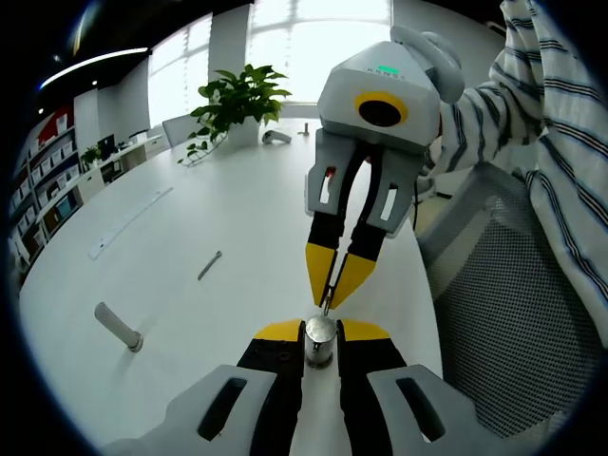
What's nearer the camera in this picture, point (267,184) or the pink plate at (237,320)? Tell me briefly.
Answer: I don't see any pink plate in this image.
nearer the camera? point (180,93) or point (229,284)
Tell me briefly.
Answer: Point (229,284), it seems.
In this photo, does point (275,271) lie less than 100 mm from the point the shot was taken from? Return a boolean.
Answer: false
